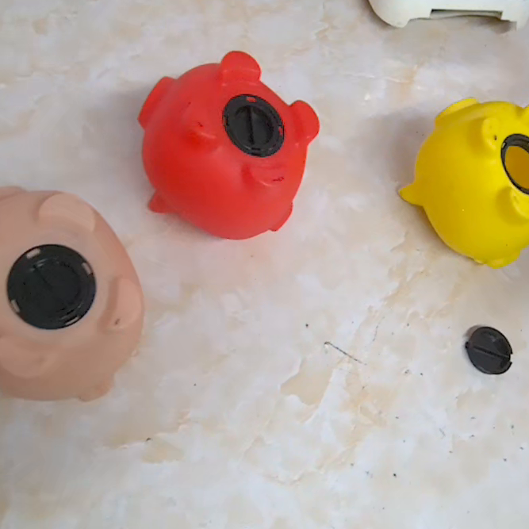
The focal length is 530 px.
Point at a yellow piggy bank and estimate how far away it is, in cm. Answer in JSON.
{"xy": [492, 188], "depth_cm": 38.1}
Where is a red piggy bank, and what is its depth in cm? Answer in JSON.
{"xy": [223, 142], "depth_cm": 33.4}
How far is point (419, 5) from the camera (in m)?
0.527
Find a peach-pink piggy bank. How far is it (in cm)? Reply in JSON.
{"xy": [38, 271], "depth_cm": 28.1}
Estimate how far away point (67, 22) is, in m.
0.470
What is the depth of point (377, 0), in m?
0.533
